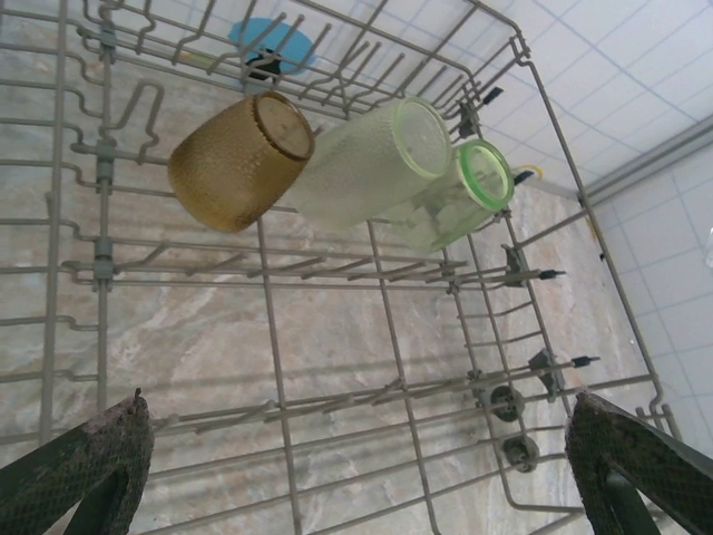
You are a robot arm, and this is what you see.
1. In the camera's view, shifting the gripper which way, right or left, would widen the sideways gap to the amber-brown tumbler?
right
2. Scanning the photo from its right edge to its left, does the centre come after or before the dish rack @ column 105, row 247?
before
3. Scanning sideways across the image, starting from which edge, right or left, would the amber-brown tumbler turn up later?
right
